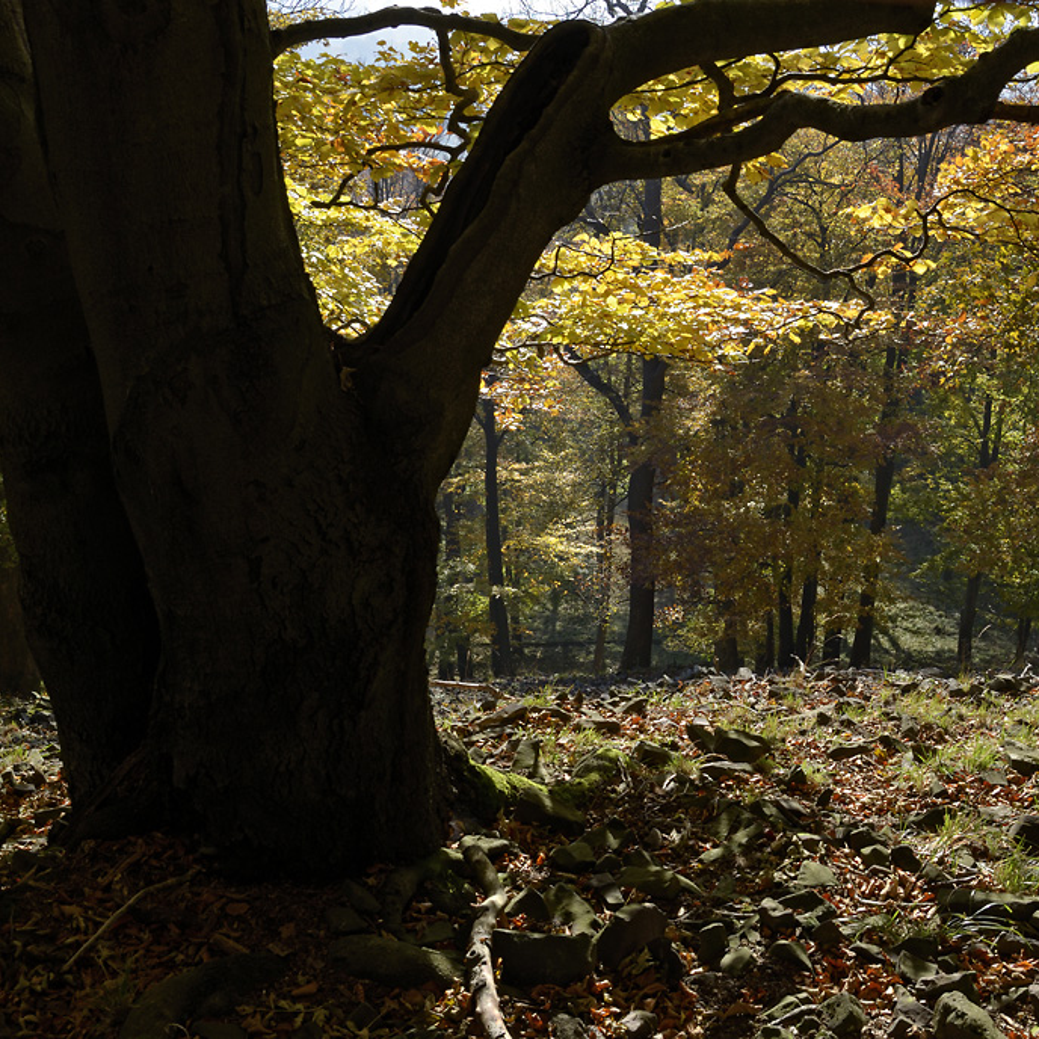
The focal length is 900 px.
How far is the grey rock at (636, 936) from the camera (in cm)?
296.9
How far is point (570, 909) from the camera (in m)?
3.15
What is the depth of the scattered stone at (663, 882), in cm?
335.9
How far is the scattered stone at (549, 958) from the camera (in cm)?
287.9
